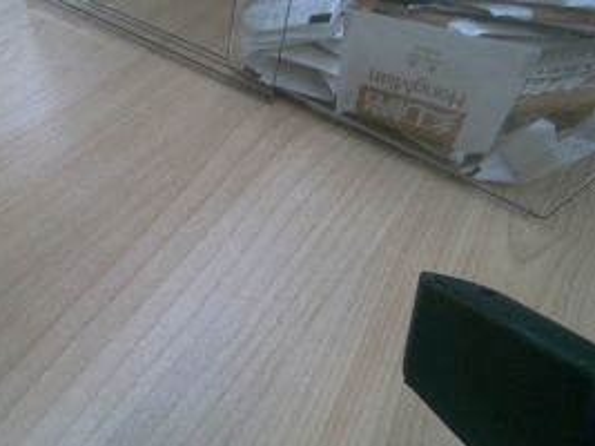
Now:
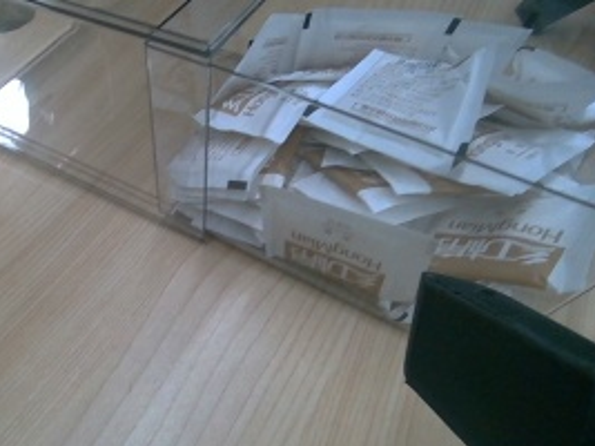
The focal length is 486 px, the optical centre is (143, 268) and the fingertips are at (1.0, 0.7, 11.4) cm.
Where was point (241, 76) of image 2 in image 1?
out of view
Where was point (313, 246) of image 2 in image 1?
[391, 86]
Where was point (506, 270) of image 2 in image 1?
out of view
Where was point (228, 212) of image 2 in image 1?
[303, 59]
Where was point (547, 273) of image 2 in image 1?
out of view
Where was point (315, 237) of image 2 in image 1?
[396, 74]
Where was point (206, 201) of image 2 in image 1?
[281, 47]
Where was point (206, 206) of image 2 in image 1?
[280, 53]
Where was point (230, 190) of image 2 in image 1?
[311, 26]
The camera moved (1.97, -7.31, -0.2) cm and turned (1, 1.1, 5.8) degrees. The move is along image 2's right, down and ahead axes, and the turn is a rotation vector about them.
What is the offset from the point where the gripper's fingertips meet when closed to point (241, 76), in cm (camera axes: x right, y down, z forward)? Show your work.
Match in image 1: out of view, so can't triangulate
Depth by eye ≈ 23.6 cm
Right of the camera = (x − centre x) × depth / focal length = (241 − 143) × 23.6 / 486 = 4.8 cm
Down from the camera = (y − centre y) × depth / focal length = (76 − 268) × 23.6 / 486 = -9.3 cm
From the fingertips = (right, down, depth) − fingertips = (4.8, -9.3, 23.6) − (1.0, 0.7, 11.4) = (3.8, -10.0, 12.2) cm
Would the fingertips close on that exact spot? no
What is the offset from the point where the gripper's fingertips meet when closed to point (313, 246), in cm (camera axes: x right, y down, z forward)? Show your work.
Match in image 1: (391, 86)
Lens distortion: small
Corrected for the turn = (391, 86) rotated by (-1, -1.1, -5.8) degrees = (359, 74)
Shift in y = 74 − 246 = -172 px
Pixels from centre = 74 − 268 = -194 px
Depth = (focal length × move down − pixels from centre × move ahead) / shift = (486 × (-7.31) − (-194) × (-0.2)) / (-172) = (-3552.66 − 38.8) / (-172) = -3591.46 / (-172) = 20.9 cm
Right of the camera = (x − centre x) × depth / focal length = (313 − 143) × 20.9 / 486 = 7.3 cm
Down from the camera = (y − centre y) × depth / focal length = (246 − 268) × 20.9 / 486 = -0.9 cm
From the fingertips = (right, down, depth) − fingertips = (7.3, -0.9, 20.9) − (1.0, 0.7, 11.4) = (6.3, -1.6, 9.5) cm
Would the fingertips close on that exact spot? no
